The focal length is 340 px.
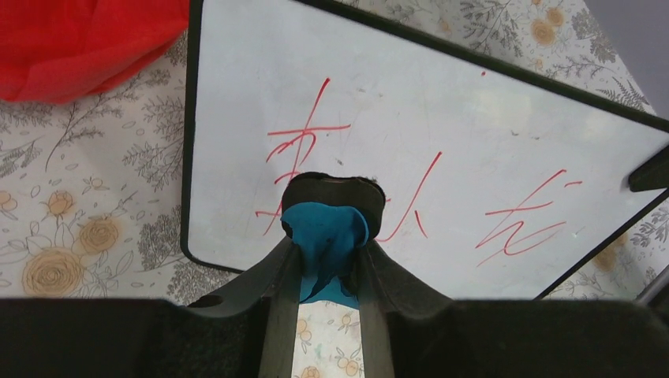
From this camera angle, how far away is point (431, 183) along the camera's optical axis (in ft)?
0.69

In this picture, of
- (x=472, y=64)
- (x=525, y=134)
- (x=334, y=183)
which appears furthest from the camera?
(x=525, y=134)

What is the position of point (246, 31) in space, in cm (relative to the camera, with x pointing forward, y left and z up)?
(15.8, 4.2, 7.5)

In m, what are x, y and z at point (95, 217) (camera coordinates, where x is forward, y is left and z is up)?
(0.273, 0.195, -0.021)

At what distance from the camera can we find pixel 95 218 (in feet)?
0.89

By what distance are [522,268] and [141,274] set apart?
304 millimetres

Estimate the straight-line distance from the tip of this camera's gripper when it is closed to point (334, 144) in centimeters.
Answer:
6.4

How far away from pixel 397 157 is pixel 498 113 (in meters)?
0.06

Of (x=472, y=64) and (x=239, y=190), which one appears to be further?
(x=239, y=190)

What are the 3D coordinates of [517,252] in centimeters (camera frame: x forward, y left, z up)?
(25.0, -13.5, -4.5)

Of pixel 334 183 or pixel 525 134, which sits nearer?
pixel 334 183

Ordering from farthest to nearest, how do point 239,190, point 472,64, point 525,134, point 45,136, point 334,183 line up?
1. point 45,136
2. point 239,190
3. point 525,134
4. point 472,64
5. point 334,183

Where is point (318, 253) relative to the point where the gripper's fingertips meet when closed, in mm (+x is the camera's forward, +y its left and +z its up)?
(-27, 4, -3)

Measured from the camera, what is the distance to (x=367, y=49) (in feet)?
0.53

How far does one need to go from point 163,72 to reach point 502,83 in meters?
0.29

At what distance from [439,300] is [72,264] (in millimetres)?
297

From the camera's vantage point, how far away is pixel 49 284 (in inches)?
10.05

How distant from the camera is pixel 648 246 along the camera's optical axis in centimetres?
42.8

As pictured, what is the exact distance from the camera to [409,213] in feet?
0.74

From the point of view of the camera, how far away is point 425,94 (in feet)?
0.57

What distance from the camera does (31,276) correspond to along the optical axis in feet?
0.83

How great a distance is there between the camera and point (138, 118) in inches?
11.74

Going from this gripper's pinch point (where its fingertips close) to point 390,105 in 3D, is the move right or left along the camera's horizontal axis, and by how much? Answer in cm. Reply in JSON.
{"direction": "right", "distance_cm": 3.1}

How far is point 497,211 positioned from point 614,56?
455 millimetres

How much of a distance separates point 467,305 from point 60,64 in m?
0.30

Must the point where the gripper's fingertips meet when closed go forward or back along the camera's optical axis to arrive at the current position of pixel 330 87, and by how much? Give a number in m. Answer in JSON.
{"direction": "forward", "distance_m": 0.023}

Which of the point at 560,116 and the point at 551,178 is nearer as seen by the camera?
the point at 560,116
